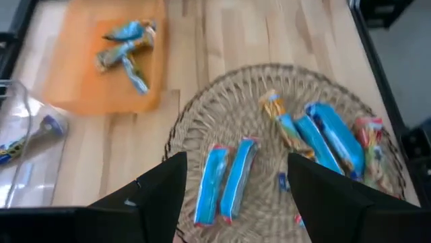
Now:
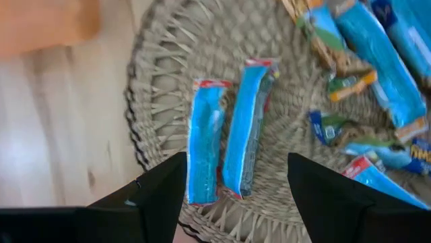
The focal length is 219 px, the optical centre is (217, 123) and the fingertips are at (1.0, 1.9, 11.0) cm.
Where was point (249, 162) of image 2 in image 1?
[238, 197]
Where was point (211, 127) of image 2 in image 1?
[217, 172]
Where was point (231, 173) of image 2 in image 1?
[226, 203]
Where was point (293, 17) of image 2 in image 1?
[271, 117]
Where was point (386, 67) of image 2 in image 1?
[319, 149]
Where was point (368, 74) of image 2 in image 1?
[309, 152]
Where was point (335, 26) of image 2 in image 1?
[292, 125]
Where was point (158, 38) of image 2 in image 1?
[192, 117]
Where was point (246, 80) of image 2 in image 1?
[241, 147]
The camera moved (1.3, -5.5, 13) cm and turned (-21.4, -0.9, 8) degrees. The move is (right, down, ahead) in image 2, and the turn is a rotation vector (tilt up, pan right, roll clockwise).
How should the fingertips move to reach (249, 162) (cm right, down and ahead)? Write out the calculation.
Same point in image 1: (238, 197)
Lens distortion: small
Corrected for the turn = (238, 197) rotated by (21.4, 0.9, -8) degrees = (244, 109)
Shift in y = 109 - 162 = -53 px
Pixels from centre = 109 - 123 = -14 px
Depth = (focal length × move down - pixels from centre × move ahead) / shift = (219 × (-5.5) - (-14) × 13) / (-53) = (-1204.5 - (-182)) / (-53) = -1022.5 / (-53) = 19.3 cm
Right of the camera = (x - centre x) × depth / focal length = (249 - 217) × 19.3 / 219 = 2.8 cm
Down from the camera = (y - centre y) × depth / focal length = (162 - 123) × 19.3 / 219 = 3.4 cm
From the fingertips = (right, down, depth) - fingertips = (2.8, 3.4, 19.3) - (1.0, 1.9, 11.0) = (1.8, 1.5, 8.3) cm
Between the fingers? no
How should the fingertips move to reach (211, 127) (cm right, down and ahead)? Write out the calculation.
Same point in image 1: (217, 172)
Lens distortion: small
Corrected for the turn = (217, 172) rotated by (21.4, 0.9, -8) degrees = (221, 89)
Shift in y = 89 - 127 = -38 px
Pixels from centre = 89 - 123 = -34 px
Depth = (focal length × move down - pixels from centre × move ahead) / shift = (219 × (-5.5) - (-34) × 13) / (-38) = (-1204.5 - (-442)) / (-38) = -762.5 / (-38) = 20.1 cm
Right of the camera = (x - centre x) × depth / focal length = (211 - 217) × 20.1 / 219 = -0.6 cm
Down from the camera = (y - centre y) × depth / focal length = (127 - 123) × 20.1 / 219 = 0.4 cm
From the fingertips = (right, down, depth) - fingertips = (-0.6, 0.4, 20.1) - (1.0, 1.9, 11.0) = (-1.6, -1.5, 9.1) cm
Between the fingers? no
